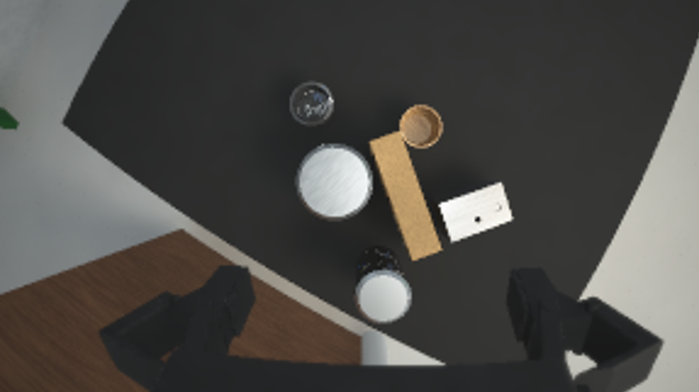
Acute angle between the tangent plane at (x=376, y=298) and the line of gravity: 90°
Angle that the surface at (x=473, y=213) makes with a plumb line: 88°
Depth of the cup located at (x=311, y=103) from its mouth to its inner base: 3.4 centimeters
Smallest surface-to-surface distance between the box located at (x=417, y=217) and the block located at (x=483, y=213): 1.5 centimeters
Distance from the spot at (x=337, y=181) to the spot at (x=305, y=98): 14.7 centimeters
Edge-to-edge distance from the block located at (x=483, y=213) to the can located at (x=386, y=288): 6.1 centimeters
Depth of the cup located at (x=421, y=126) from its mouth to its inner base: 3.6 centimeters
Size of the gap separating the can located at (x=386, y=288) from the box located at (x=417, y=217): 1.4 centimeters
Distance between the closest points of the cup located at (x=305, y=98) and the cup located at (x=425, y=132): 7.7 centimeters
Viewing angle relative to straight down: 4°
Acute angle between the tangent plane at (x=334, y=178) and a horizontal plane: 0°
